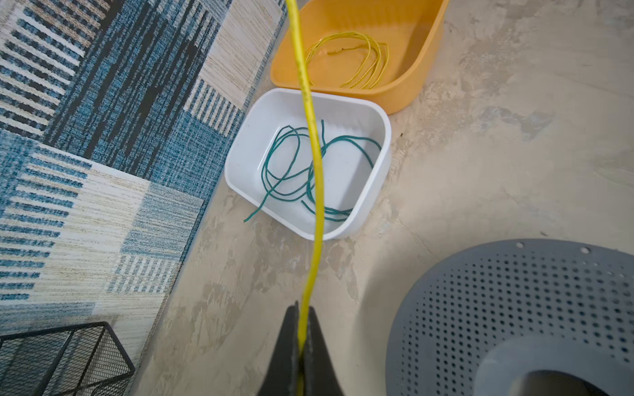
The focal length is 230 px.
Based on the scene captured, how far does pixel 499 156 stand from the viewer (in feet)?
0.808

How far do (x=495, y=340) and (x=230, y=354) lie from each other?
1.079ft

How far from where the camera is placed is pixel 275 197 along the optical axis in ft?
1.201

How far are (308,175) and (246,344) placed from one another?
9.74 inches

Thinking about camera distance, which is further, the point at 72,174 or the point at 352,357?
the point at 72,174

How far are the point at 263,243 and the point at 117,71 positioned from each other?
342mm

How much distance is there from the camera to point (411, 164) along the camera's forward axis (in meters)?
0.286

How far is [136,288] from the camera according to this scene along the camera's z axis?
0.422 meters

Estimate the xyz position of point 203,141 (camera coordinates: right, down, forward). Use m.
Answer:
(-0.240, -0.112, 0.462)

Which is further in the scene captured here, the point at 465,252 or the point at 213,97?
the point at 213,97

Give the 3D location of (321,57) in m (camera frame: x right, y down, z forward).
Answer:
(0.007, -0.242, 0.412)

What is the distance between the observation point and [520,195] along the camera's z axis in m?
0.230

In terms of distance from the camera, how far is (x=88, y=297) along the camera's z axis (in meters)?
0.367

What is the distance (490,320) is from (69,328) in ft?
1.744

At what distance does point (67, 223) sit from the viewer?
1.069 feet

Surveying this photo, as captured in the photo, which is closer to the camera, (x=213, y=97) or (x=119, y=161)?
(x=119, y=161)

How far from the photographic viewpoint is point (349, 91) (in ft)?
0.913

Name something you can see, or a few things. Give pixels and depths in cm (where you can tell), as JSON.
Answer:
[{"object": "green cable", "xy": [286, 168]}, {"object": "yellow cable", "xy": [319, 190]}, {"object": "orange tub", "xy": [405, 92], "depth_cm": 27.1}, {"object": "white tub", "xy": [379, 183]}]
